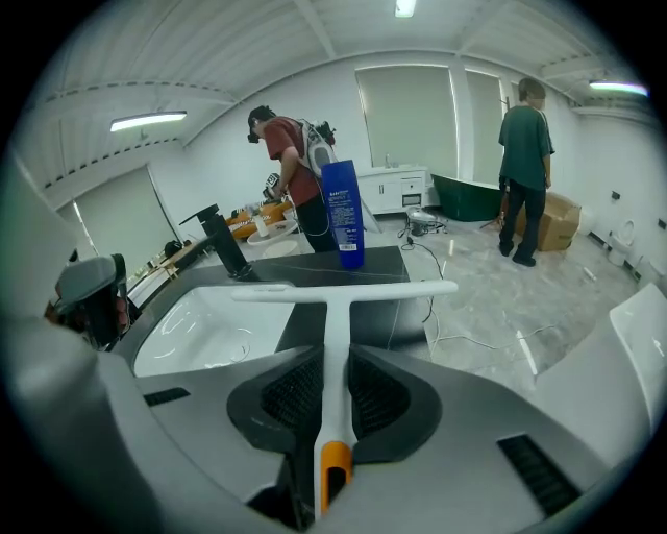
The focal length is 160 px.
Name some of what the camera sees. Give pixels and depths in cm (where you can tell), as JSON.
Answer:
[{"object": "black faucet", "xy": [223, 241], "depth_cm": 32.7}, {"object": "blue bottle", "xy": [341, 212], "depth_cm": 23.4}, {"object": "squeegee", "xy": [337, 343]}]

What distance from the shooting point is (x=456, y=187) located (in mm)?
1747

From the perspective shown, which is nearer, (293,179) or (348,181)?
(348,181)

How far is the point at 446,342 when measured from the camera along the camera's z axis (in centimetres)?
80.8

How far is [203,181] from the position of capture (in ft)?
9.455

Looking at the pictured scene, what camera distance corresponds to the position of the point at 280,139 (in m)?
0.685

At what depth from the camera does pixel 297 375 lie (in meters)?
0.077

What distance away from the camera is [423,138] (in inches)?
78.75

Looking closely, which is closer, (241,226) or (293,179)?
(293,179)

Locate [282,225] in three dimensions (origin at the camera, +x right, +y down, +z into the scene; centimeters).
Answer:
(-64.5, -51.2, 184.4)

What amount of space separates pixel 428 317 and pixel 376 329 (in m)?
1.023

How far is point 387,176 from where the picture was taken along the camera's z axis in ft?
6.643

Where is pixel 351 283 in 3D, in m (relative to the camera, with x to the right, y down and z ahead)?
(0.029, 0.028, 0.278)

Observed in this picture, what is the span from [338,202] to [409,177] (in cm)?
235.6

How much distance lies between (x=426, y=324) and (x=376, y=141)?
2831mm

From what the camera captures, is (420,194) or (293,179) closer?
(293,179)

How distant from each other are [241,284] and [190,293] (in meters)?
0.238

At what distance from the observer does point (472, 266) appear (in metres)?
1.254
